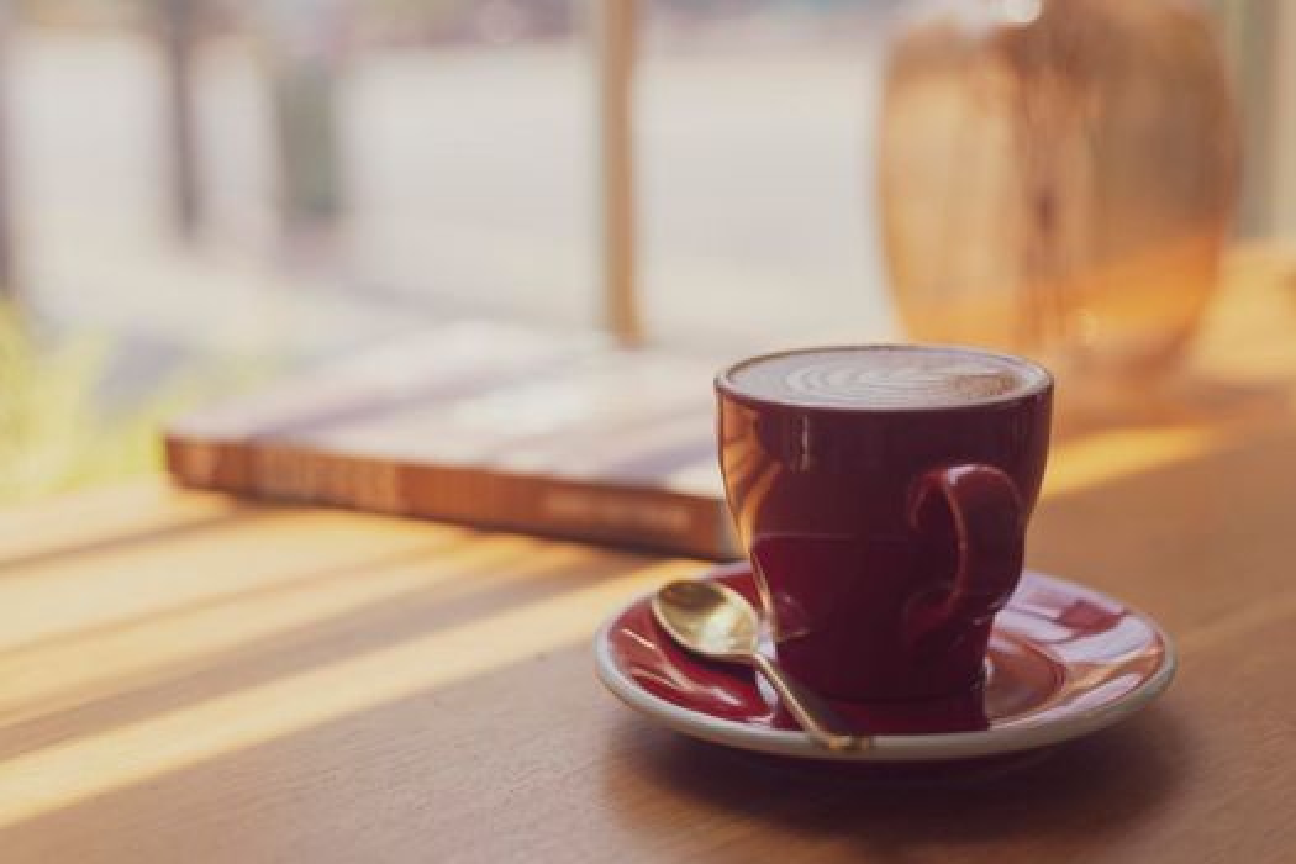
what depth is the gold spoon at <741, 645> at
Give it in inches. The distance from the camera to the gold spoon at <741, 645> is 28 inches.
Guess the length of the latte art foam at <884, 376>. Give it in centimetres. The estimated length of the latte art foam at <884, 376> is 8 centimetres.
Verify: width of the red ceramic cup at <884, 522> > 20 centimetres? no
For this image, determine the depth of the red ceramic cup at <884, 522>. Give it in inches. The red ceramic cup at <884, 522> is at a depth of 26 inches.
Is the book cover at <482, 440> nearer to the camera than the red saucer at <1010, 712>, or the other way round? Of the red saucer at <1010, 712> and the book cover at <482, 440>, the camera is closer to the red saucer.
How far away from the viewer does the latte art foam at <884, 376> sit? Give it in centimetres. The distance from the camera to the latte art foam at <884, 376> is 71 centimetres.
